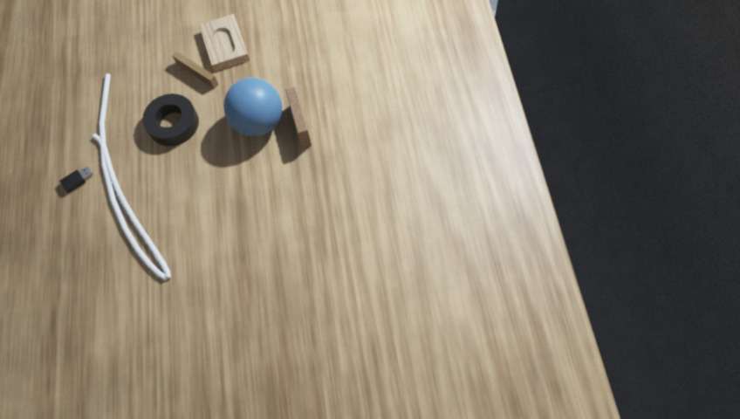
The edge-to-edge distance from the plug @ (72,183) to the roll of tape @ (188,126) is 0.078 meters.
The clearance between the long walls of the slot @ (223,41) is 0.023 meters.
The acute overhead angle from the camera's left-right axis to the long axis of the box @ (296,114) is 74°.
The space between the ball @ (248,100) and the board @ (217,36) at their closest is 0.061 meters.
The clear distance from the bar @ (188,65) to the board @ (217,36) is 0.011 meters.
